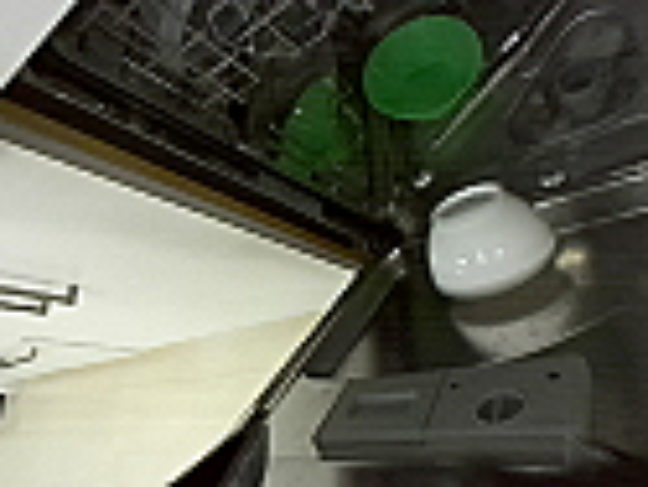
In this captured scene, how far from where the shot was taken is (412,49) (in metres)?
0.658

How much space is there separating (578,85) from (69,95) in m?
0.600

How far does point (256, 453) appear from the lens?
9.7cm

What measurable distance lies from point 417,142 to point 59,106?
0.478 m

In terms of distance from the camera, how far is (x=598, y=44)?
0.577 m

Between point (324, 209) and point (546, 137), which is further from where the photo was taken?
point (324, 209)

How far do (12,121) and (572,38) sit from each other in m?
0.640

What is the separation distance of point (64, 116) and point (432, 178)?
55.1cm

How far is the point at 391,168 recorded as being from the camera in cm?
81.7

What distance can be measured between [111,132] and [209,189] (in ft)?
0.494

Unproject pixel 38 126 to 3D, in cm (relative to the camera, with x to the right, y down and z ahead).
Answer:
(-26.5, -10.9, 45.1)

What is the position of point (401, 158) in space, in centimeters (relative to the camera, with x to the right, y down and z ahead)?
(13.0, -14.2, 77.2)

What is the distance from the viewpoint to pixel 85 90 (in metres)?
0.489

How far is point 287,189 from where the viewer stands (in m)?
0.727

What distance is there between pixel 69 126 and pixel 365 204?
0.475 metres

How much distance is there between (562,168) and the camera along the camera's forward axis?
0.677 metres

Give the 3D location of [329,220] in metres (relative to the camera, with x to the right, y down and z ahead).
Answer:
(0.009, -0.038, 0.769)

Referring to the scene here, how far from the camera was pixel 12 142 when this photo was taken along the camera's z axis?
0.452m

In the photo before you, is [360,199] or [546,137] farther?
[360,199]

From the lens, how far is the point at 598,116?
60.5 centimetres
